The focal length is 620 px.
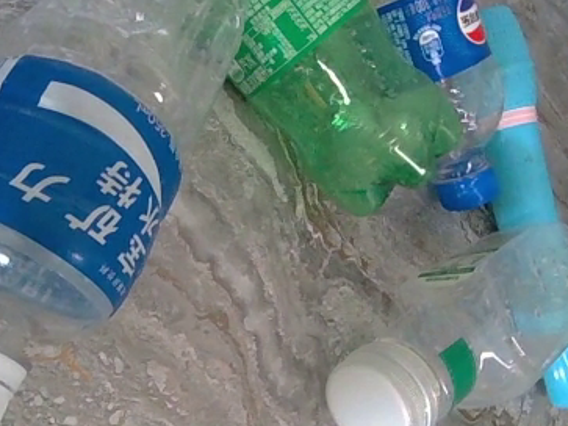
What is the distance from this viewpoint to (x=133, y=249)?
149 mm

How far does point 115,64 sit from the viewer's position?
0.153 m

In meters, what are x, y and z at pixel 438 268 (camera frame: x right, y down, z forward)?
(0.074, 0.027, 0.302)

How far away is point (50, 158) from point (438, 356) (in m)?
0.170

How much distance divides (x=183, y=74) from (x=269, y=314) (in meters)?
0.115

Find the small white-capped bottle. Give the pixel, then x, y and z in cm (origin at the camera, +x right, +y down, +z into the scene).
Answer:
(467,337), at (7.4, 5.1, 25.5)

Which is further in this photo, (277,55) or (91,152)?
(277,55)

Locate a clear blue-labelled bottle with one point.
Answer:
(44, 188)

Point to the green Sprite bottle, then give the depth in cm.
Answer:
[334, 79], 23.1 cm

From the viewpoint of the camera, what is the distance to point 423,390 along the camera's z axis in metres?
0.230

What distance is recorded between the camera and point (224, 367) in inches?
9.02

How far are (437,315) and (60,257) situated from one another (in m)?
0.176

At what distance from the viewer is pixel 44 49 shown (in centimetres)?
14.9

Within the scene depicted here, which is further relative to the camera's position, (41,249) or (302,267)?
(302,267)

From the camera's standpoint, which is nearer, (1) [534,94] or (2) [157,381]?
(2) [157,381]

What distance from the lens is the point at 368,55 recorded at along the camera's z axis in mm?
234

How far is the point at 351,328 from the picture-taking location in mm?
281

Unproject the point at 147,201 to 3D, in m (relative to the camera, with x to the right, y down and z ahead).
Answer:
(-0.034, -0.003, 0.151)

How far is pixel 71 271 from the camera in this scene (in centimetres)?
13.4

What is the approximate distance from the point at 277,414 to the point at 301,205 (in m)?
0.091
